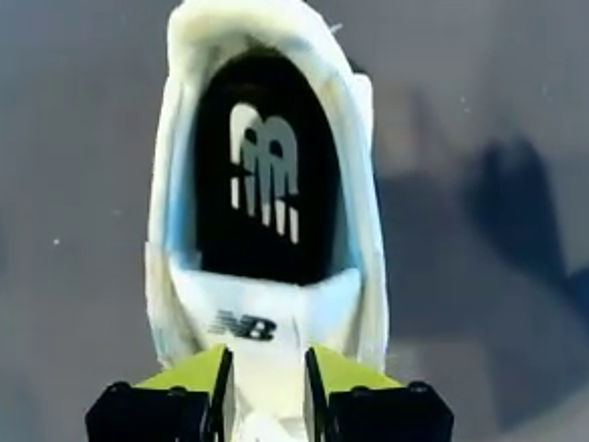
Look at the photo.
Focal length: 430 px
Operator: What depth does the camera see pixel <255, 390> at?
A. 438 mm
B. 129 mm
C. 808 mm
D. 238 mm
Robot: B. 129 mm
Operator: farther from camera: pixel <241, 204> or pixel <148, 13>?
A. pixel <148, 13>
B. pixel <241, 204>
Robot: A. pixel <148, 13>
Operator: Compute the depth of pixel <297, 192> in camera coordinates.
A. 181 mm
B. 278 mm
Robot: A. 181 mm
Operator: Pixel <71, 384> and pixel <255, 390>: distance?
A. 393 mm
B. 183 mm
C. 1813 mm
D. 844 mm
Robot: B. 183 mm
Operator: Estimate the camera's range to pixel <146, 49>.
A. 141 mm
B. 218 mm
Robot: B. 218 mm
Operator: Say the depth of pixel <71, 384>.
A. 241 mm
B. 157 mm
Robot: A. 241 mm
